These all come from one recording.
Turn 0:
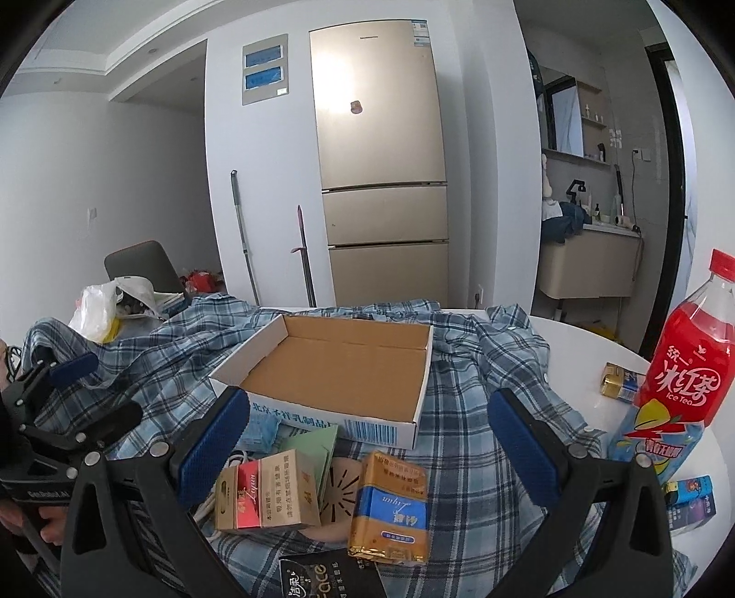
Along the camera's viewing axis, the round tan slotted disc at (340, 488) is 193 mm out.
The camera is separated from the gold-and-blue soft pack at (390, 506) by 159 mm.
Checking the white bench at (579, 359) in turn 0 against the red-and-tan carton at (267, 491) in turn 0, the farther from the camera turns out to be the white bench.
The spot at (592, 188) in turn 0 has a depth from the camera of 1340 mm.
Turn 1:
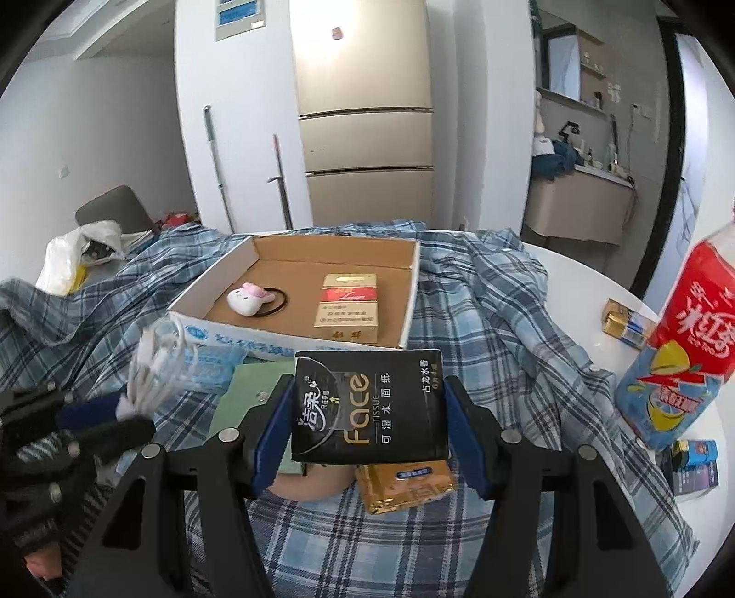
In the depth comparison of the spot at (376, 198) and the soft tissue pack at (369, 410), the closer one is the soft tissue pack at (369, 410).
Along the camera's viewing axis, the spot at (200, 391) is 205 mm out.
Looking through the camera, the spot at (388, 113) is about 896 mm away.
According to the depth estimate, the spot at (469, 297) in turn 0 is 1751 mm from the camera.
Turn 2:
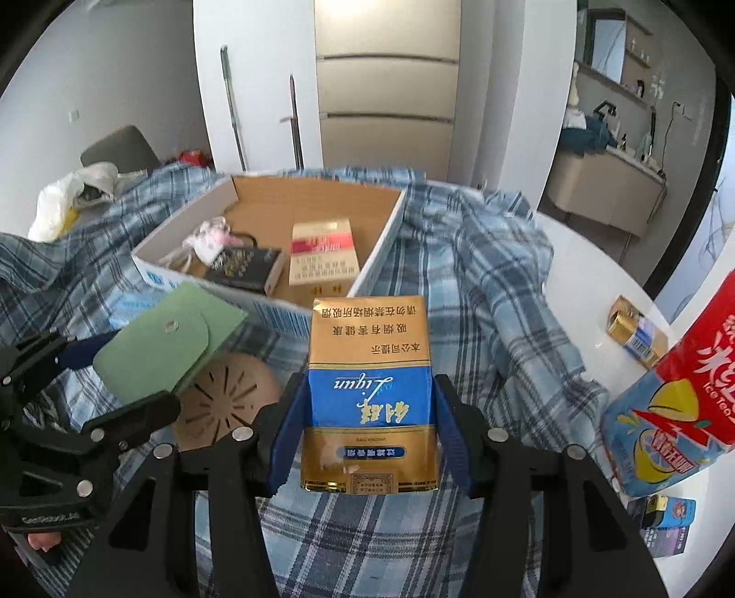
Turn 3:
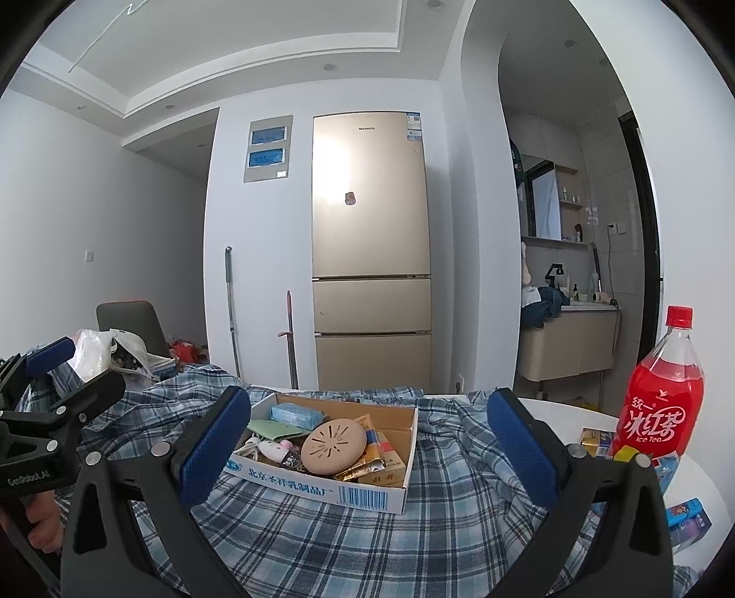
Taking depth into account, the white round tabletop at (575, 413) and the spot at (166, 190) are 3898 mm apart.
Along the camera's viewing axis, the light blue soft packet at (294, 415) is 395 mm out.
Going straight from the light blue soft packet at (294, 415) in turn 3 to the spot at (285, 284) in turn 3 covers 1447 mm.
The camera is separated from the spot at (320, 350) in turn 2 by 117 mm.
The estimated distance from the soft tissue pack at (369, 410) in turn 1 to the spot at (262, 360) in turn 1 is 169 mm.
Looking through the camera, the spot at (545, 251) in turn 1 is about 405 mm away.
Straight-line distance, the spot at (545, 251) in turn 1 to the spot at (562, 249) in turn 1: 1750 mm.
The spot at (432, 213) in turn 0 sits 1112 mm from the camera.
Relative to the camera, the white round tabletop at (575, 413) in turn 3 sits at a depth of 382 mm.
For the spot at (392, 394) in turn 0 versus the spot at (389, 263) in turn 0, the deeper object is the spot at (389, 263) in turn 0.
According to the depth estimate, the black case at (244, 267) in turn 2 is 222 mm from the camera.
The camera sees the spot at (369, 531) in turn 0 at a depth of 136 mm.
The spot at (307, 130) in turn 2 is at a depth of 1389 mm.
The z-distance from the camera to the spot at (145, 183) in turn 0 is 2092 mm.
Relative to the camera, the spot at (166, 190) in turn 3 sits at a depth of 2573 mm.
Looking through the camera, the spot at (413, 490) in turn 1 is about 125 mm away.
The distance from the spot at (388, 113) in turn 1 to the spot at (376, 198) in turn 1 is 369 mm.
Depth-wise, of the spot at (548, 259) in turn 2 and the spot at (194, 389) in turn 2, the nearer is the spot at (194, 389) in turn 2.
